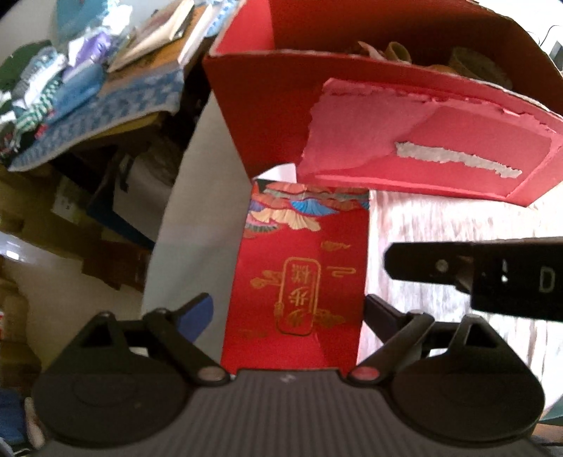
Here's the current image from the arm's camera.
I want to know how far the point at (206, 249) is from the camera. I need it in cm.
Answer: Approximately 20.0cm
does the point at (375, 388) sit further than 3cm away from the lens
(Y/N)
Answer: Y
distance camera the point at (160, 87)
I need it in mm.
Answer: Approximately 293mm
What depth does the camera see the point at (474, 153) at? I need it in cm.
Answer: Approximately 13.5cm
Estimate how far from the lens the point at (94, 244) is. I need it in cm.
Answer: Approximately 94.1cm
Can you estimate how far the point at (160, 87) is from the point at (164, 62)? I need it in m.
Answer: Approximately 0.048m
